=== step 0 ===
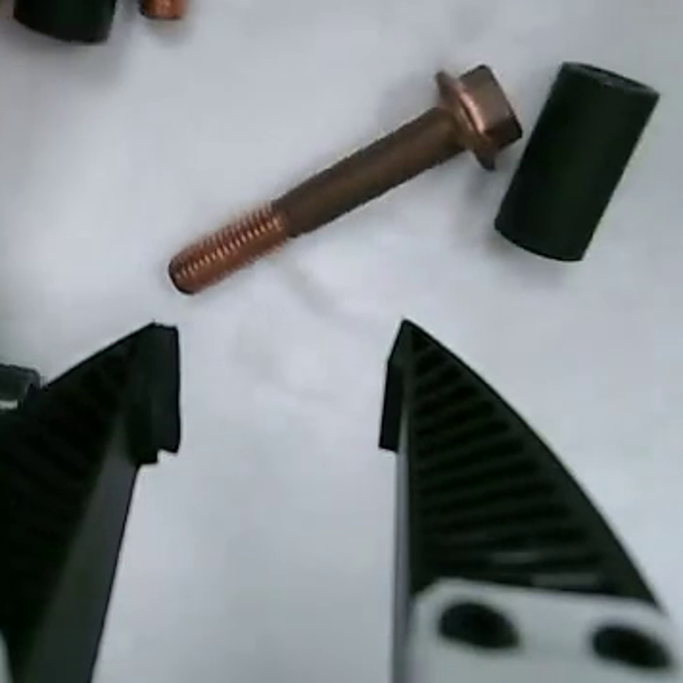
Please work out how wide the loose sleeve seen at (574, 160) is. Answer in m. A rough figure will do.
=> 0.02 m
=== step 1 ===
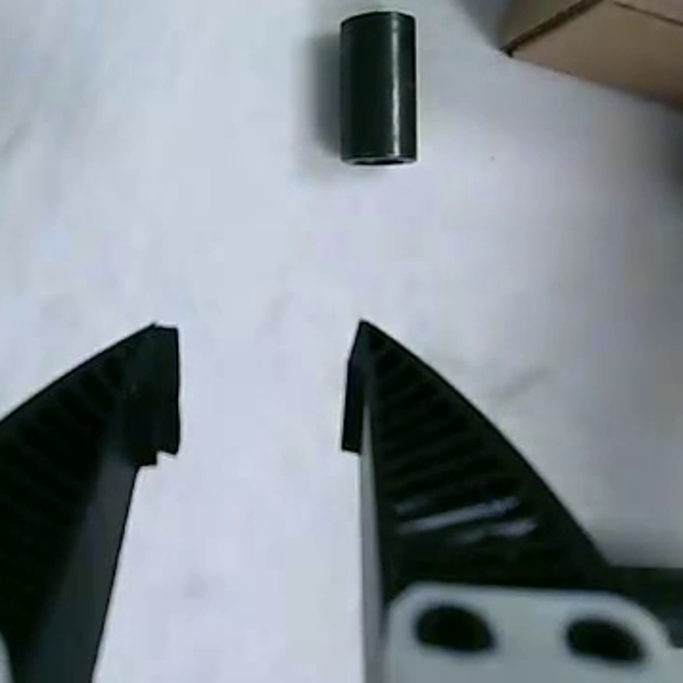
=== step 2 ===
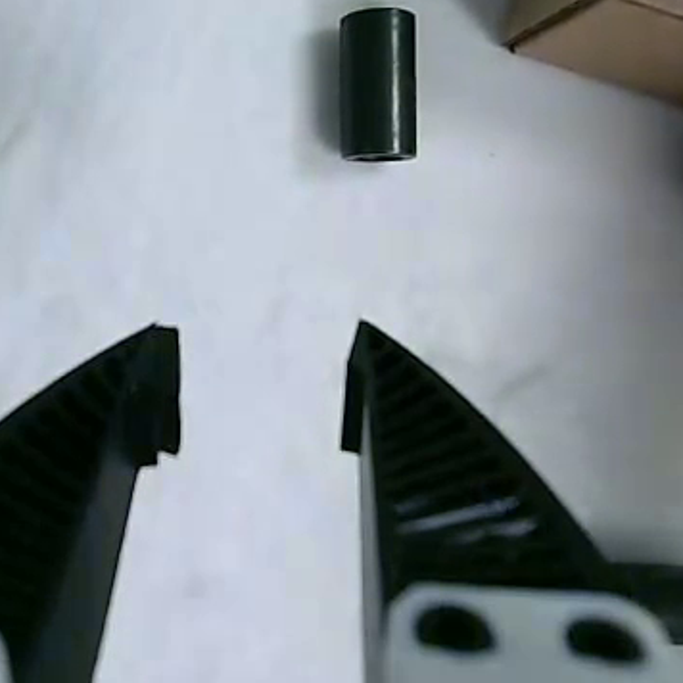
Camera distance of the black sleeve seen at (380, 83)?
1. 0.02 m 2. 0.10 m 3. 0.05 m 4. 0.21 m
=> 4. 0.21 m
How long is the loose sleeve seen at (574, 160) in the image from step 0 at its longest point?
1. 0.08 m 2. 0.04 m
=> 2. 0.04 m
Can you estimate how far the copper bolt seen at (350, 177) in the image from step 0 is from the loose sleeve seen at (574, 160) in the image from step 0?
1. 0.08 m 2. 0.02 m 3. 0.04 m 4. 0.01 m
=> 3. 0.04 m
